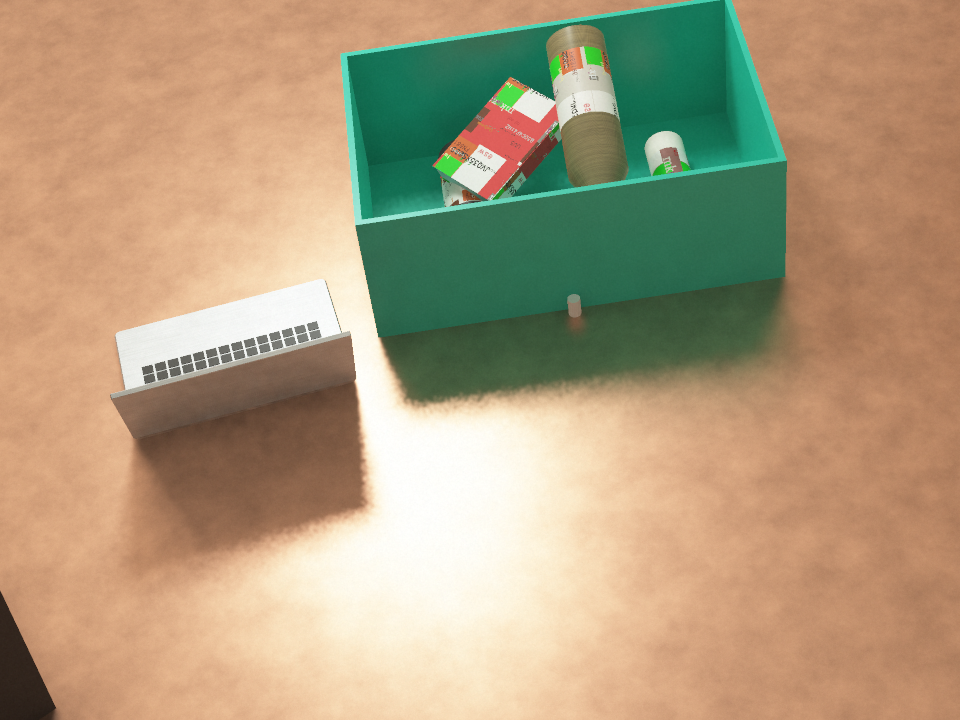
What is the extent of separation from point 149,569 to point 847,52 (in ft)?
4.709

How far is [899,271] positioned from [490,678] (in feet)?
2.926

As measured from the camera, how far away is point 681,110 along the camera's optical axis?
3.003 m

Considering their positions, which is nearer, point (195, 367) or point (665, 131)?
point (195, 367)

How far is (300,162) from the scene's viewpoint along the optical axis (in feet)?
9.993

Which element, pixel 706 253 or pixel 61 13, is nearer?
pixel 706 253

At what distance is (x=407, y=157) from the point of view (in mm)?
3013

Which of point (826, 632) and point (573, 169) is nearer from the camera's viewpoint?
point (826, 632)

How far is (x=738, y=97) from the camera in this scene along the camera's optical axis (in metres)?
2.869

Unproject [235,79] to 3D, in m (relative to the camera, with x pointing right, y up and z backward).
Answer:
(-0.418, 0.480, -3.221)

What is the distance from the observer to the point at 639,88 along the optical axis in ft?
9.722

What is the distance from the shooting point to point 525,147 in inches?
110.35

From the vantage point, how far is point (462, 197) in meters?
2.823

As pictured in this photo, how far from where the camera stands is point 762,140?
2.705m

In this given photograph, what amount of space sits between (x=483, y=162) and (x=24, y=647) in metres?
1.015

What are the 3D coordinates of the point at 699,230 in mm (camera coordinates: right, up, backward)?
(310, 183, -2661)

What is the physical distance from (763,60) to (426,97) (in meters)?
0.582
